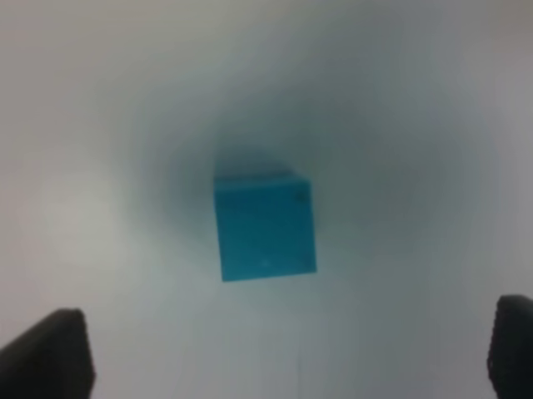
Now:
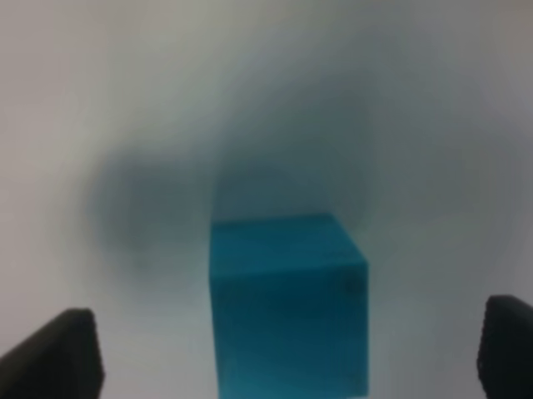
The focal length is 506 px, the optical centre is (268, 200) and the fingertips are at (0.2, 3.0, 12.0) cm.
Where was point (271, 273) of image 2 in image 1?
[251, 189]
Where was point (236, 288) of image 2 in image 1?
[230, 199]
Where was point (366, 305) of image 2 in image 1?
[310, 211]
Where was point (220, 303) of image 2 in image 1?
[221, 208]
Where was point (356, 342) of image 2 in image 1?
[305, 235]
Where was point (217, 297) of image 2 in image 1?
[219, 204]
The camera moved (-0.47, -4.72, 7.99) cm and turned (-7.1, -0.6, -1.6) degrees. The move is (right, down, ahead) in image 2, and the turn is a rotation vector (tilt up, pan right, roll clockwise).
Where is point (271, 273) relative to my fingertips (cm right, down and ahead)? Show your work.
In image 1: (251, 189)
Lens distortion: small
Corrected for the turn = (251, 189) rotated by (7.1, 0.6, 1.6) degrees = (257, 125)
Shift in y = 125 − 273 = -148 px
Pixels from centre = 125 − 200 = -75 px
Depth = (focal length × move down − pixels from centre × move ahead) ÷ shift = (506 × (-4.72) − (-75) × 7.99) ÷ (-148) = (-2388.32 − (-599.25)) ÷ (-148) = -1789.07 ÷ (-148) = 12.1 cm
Right of the camera = (x − centre x) × depth ÷ focal length = (271 − 268) × 12.1 ÷ 506 = 0.1 cm
Down from the camera = (y − centre y) × depth ÷ focal length = (273 − 200) × 12.1 ÷ 506 = 1.7 cm
From the fingertips = (right, down, depth) − fingertips = (0.1, 1.7, 12.1) − (0.2, 3.0, 12.0) = (-0.1, -1.3, 0.1) cm
Would the fingertips close on that exact spot? maybe
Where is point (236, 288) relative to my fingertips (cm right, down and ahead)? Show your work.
In image 1: (230, 199)
Lens distortion: small
Corrected for the turn = (230, 199) rotated by (7.1, 0.6, 1.6) degrees = (236, 135)
Shift in y = 135 − 288 = -153 px
Pixels from centre = 135 − 200 = -65 px
Depth = (focal length × move down − pixels from centre × move ahead) ÷ shift = (506 × (-4.72) − (-65) × 7.99) ÷ (-153) = (-2388.32 − (-519.35)) ÷ (-153) = -1868.97 ÷ (-153) = 12.2 cm
Right of the camera = (x − centre x) × depth ÷ focal length = (236 − 268) × 12.2 ÷ 506 = -0.8 cm
Down from the camera = (y − centre y) × depth ÷ focal length = (288 − 200) × 12.2 ÷ 506 = 2.1 cm
From the fingertips = (right, down, depth) − fingertips = (-0.8, 2.1, 12.2) − (0.2, 3.0, 12.0) = (-1.0, -0.9, 0.2) cm
Would the fingertips close on that exact spot? maybe
